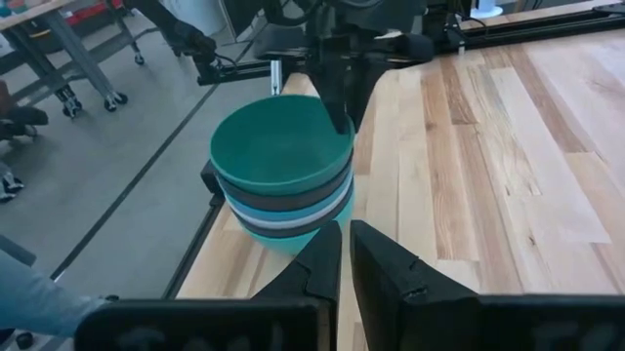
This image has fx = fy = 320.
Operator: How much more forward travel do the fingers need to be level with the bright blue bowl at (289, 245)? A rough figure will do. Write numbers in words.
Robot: one hundred eighty-five millimetres
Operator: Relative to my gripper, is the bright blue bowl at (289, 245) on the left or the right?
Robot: left
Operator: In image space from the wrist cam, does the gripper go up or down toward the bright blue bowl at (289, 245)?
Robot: down
